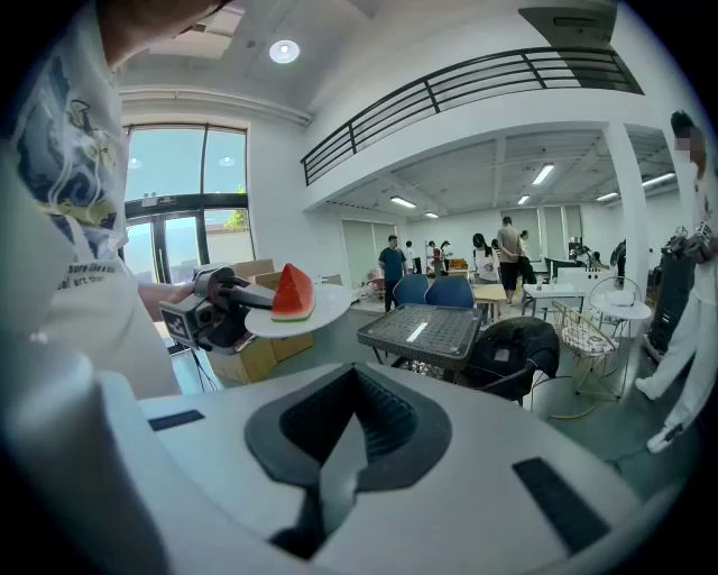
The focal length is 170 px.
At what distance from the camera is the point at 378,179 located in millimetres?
3067

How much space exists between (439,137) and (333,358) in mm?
2951

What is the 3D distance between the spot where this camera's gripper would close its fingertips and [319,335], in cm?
268.2

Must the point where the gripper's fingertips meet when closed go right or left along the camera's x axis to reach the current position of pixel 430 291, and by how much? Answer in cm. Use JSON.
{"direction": "right", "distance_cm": 68.4}

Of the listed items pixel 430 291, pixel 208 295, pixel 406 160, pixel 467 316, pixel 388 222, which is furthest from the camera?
pixel 388 222

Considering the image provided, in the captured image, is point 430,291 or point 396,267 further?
point 396,267

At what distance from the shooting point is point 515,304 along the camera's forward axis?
284.9cm

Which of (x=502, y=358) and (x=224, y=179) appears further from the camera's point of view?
(x=224, y=179)

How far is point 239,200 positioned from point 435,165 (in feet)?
12.600

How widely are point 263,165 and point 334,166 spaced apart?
1.599 meters

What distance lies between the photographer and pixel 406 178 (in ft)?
10.188

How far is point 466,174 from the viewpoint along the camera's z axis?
281.7 centimetres

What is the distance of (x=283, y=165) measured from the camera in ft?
10.709

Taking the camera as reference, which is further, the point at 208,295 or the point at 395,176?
the point at 395,176

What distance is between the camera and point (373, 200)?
4.469 metres

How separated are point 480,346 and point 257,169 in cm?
447.4

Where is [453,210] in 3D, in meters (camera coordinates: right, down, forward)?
(3.596, -2.700, 5.613)

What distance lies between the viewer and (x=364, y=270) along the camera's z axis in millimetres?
5509

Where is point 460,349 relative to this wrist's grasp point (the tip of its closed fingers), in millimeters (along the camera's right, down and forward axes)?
(443, 233, 525)

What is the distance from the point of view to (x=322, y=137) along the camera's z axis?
121.41 inches

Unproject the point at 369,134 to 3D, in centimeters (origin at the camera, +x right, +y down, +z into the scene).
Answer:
(20.0, -253.2, 235.7)

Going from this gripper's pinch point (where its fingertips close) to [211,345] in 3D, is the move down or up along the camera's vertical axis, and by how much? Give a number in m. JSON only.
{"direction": "down", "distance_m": 0.036}

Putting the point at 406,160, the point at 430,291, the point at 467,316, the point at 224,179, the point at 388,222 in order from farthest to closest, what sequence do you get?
the point at 388,222 → the point at 224,179 → the point at 406,160 → the point at 430,291 → the point at 467,316

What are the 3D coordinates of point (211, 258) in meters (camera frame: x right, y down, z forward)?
(-2.734, -0.441, 2.580)

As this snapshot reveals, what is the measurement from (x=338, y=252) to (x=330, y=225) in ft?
2.480

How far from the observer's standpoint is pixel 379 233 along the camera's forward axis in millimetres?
6067

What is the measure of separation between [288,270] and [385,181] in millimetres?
3707
